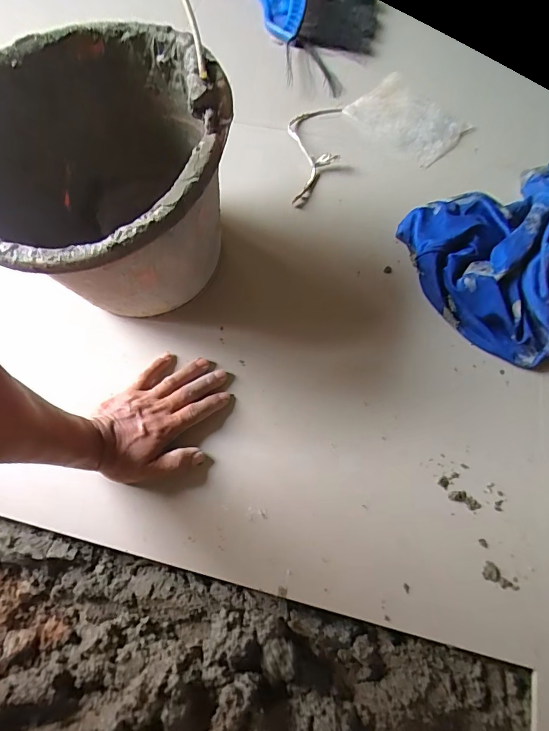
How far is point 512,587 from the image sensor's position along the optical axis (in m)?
0.385

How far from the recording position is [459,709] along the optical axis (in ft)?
1.175

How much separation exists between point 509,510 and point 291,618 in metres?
0.239

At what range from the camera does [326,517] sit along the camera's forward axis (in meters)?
0.411

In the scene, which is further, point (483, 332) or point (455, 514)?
point (483, 332)

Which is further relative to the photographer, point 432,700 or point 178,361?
point 178,361

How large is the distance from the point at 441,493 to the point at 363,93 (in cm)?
57.5

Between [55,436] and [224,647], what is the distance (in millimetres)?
241

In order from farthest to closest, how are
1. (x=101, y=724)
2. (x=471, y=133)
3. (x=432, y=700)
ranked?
1. (x=471, y=133)
2. (x=432, y=700)
3. (x=101, y=724)

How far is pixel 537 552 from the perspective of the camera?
1.300 feet

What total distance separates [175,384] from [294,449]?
14.6 cm

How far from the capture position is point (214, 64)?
0.374 m

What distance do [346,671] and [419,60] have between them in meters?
0.771

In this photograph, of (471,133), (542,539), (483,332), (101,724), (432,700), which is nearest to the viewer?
(101,724)

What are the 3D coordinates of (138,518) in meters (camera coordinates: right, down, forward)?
(-0.136, 0.154, 0.412)

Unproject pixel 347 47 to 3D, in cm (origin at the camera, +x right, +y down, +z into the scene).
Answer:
(11.8, -51.6, 66.8)

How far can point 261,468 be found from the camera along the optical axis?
432 mm

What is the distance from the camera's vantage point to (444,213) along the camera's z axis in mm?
493

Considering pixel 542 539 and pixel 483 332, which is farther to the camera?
pixel 483 332

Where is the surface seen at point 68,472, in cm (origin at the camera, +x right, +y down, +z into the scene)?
(-21.2, 11.0, 42.4)

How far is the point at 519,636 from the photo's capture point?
1.215 ft

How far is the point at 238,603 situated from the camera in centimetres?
40.0

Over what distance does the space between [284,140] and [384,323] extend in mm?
388
